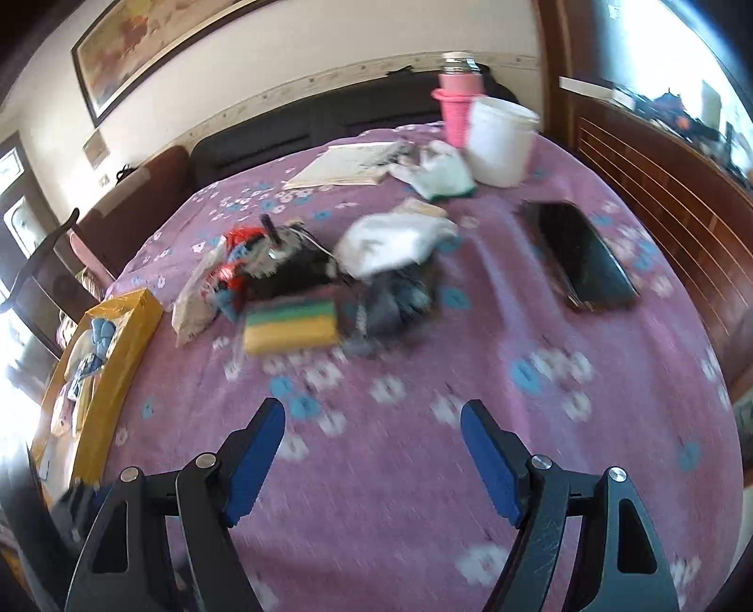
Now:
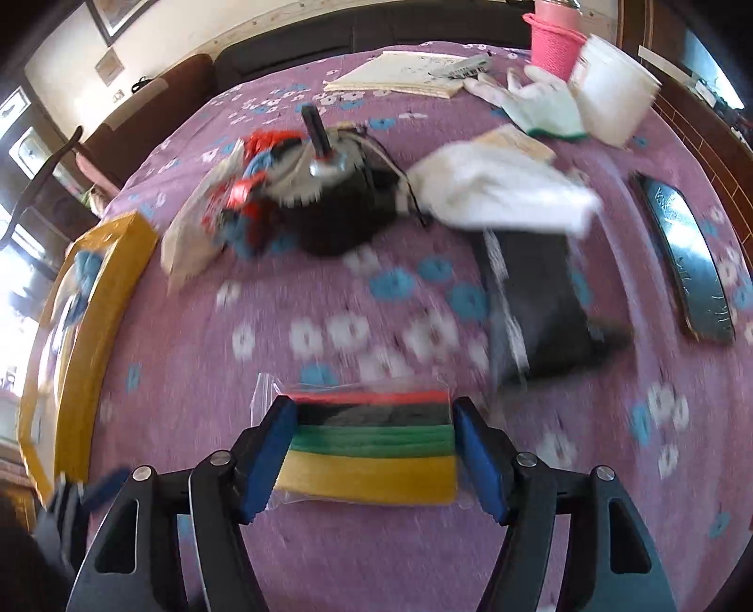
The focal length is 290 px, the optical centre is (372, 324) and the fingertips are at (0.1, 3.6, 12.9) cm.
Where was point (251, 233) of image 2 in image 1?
[235, 300]
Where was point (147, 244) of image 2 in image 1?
[155, 314]
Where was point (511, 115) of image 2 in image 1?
[417, 188]
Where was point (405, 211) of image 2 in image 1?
[334, 275]
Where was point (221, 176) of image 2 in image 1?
[212, 263]
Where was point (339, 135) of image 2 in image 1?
[286, 230]
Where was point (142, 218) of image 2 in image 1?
[151, 294]
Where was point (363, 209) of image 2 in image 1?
[304, 276]
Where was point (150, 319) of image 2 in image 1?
[162, 366]
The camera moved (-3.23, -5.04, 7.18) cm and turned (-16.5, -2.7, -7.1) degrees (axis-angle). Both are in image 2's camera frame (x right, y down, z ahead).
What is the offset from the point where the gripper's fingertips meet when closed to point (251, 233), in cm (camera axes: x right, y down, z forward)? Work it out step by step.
In image 1: (235, 300)
Lens distortion: too large to triangulate
Estimated depth ≈ 16.7 cm
Right of the camera ≈ -7.7 cm
Down from the camera ≈ -5.8 cm
Offset = (right, down, depth) - fingertips = (-7.7, -5.8, 16.7) - (0.1, 3.6, 12.9) = (-7.8, -9.4, 3.8) cm
Would the fingertips close on that exact spot? no
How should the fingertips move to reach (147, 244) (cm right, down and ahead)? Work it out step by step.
In image 1: (155, 314)
Lens distortion: too large to triangulate
Estimated depth ≈ 21.2 cm
Right of the camera ≈ -22.0 cm
Down from the camera ≈ -7.8 cm
Offset = (right, down, depth) - fingertips = (-22.0, -7.8, 21.2) - (0.1, 3.6, 12.9) = (-22.1, -11.4, 8.3) cm
Would the fingertips close on that exact spot? no
